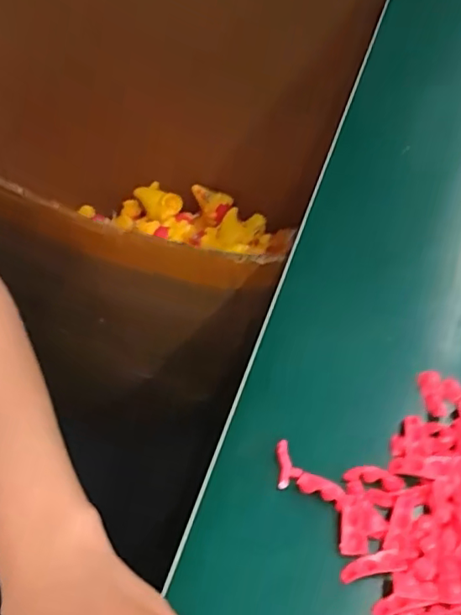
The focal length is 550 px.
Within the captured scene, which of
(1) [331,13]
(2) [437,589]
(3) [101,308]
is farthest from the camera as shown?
(1) [331,13]

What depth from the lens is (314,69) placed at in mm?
735

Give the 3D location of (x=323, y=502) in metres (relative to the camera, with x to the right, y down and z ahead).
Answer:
(0.047, 0.099, 0.261)

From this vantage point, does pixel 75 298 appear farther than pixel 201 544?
Yes

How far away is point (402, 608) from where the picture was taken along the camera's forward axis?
222 mm

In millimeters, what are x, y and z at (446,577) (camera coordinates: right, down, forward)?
(99, 123, 227)

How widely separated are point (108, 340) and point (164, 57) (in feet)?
1.55

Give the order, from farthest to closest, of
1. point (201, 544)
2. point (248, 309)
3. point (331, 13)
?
point (331, 13) > point (248, 309) > point (201, 544)

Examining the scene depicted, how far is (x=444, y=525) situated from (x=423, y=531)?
1.0 cm

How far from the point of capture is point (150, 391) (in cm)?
55.1

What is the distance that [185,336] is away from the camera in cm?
49.3

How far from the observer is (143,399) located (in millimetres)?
559

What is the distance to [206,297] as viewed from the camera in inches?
17.39

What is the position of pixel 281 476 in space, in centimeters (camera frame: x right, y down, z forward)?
(2.6, 8.7, 26.8)

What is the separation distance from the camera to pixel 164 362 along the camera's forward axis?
525mm

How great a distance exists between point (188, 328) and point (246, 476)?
223mm

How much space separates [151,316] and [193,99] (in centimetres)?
49.8

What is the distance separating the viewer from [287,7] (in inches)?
26.37

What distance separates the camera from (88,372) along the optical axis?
556 mm

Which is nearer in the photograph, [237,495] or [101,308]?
[237,495]

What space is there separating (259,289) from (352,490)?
19.7cm

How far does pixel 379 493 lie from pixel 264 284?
0.658 feet

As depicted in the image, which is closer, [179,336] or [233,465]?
[233,465]
